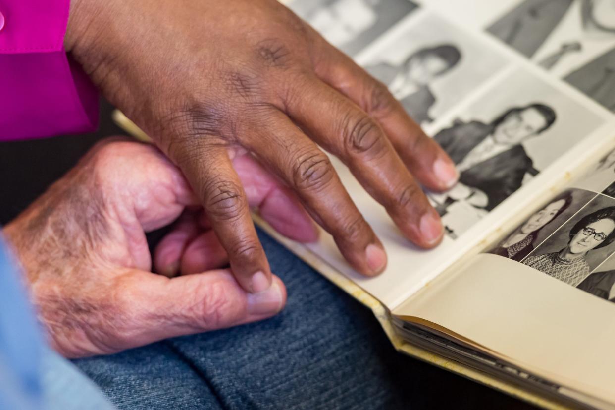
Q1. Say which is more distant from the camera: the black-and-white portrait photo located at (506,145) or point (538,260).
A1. The black-and-white portrait photo located at (506,145)

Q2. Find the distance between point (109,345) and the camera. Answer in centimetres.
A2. 35.1 cm

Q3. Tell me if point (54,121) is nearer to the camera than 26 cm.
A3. No

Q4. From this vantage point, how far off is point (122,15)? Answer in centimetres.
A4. 36.3 cm

